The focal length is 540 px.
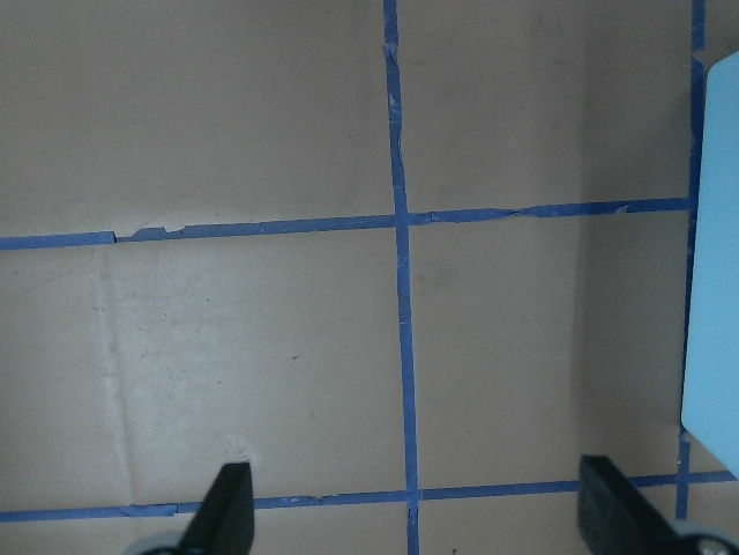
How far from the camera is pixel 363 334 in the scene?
0.448 meters

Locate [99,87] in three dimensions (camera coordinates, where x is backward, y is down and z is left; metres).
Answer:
(-0.415, -0.147, 0.211)

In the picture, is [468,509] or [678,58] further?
[468,509]

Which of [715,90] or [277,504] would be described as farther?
[277,504]

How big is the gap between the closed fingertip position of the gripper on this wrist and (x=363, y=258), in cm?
28.8

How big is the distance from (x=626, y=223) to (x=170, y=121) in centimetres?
37.2

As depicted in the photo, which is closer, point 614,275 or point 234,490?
point 234,490

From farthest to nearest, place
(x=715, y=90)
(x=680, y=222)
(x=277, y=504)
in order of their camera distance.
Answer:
(x=277, y=504) → (x=680, y=222) → (x=715, y=90)

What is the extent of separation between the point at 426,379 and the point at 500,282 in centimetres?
10.2

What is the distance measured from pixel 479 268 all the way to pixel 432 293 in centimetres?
4.3

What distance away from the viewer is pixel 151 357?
0.449 metres

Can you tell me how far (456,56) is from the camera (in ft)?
1.357

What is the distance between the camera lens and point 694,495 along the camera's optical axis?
473 mm

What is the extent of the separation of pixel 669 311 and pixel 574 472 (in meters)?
0.160

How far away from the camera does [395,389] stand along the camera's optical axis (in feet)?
1.493

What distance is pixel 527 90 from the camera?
41.8 centimetres

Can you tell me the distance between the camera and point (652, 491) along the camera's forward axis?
47.2cm

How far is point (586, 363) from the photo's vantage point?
0.453 metres

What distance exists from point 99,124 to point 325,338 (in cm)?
24.5

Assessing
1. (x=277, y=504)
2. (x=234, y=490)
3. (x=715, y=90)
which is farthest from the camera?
(x=277, y=504)

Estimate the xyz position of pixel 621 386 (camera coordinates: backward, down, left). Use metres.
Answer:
(-0.456, 0.093, -0.212)

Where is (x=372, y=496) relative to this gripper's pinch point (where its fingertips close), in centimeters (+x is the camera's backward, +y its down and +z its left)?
(-31.0, 13.4, 1.1)

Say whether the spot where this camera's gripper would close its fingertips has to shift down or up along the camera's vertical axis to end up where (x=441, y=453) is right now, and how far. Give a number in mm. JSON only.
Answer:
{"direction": "down", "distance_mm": 95}

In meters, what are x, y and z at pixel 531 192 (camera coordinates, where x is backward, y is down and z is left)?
(-0.431, -0.068, -0.128)

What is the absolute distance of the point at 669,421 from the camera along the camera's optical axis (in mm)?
462

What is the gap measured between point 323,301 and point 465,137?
0.570ft

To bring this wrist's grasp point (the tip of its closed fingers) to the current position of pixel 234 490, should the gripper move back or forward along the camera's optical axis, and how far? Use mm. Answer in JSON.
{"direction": "back", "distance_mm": 30}
